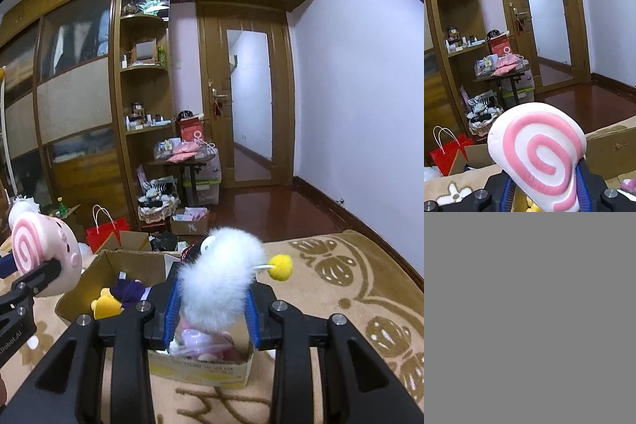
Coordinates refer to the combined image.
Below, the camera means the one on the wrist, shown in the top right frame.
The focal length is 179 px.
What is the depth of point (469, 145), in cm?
84.2
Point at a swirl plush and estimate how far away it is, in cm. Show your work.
Pixel: (538, 157)
Endpoints: (517, 185), (578, 125)
Size in pixels = √((578 - 517)² + (185 - 125)²) = 86 px
Physical size ≈ 5.0 cm
Distance = focal length · physical size / size in pixels = 179 · 5.0 / 86 = 10.4 cm
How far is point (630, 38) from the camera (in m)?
1.424
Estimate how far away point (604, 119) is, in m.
1.405
